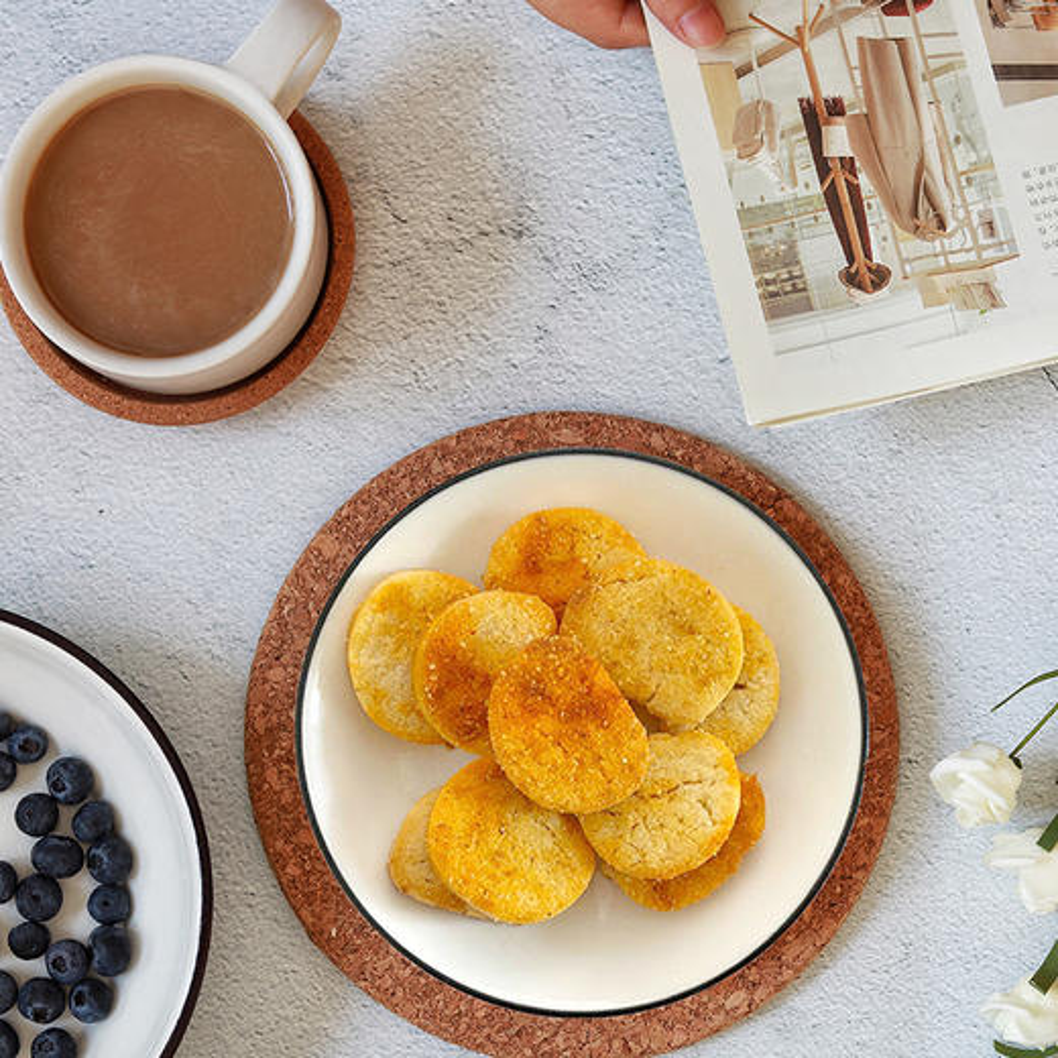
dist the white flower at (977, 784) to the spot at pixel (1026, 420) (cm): 11.2
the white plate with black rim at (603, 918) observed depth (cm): 52.6
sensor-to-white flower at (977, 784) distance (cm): 51.1
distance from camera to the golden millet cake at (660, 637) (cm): 50.2
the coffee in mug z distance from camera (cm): 50.2
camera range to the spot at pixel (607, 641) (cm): 50.3
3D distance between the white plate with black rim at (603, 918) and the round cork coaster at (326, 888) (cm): 8.1
